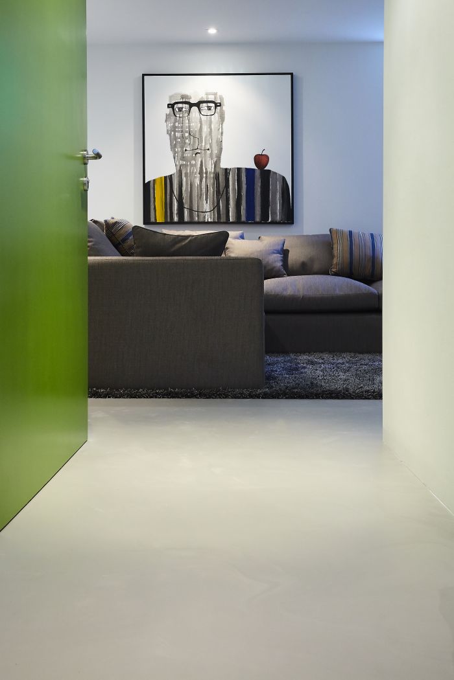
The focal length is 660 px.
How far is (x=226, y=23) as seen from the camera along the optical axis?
5480 mm

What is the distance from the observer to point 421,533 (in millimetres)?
1325

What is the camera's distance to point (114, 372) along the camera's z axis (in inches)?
117

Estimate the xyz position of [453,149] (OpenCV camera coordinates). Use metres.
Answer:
(0.49, -0.41, 1.43)

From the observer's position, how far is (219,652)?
0.88 metres

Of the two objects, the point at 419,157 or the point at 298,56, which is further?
the point at 298,56

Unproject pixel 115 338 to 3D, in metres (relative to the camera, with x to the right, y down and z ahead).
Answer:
(-0.50, -0.01, 2.95)

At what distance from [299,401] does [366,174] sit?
12.3 feet

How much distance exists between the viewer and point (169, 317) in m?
2.96

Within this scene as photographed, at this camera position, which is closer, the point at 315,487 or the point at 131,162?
the point at 315,487

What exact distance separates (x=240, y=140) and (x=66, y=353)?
455 centimetres

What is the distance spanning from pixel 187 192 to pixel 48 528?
4.93 meters

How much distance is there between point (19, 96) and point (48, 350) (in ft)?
2.00

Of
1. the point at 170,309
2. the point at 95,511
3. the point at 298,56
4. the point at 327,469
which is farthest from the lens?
the point at 298,56

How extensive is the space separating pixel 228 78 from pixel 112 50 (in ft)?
3.54

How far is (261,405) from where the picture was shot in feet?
9.06

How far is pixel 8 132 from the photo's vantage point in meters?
1.38

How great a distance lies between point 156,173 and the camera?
600cm

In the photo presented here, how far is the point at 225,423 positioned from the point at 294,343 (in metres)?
1.93

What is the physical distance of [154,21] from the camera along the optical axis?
17.9 ft

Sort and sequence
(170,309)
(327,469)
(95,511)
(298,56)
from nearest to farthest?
(95,511), (327,469), (170,309), (298,56)

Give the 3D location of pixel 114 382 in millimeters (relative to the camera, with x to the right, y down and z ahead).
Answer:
(-508, 192, 2979)
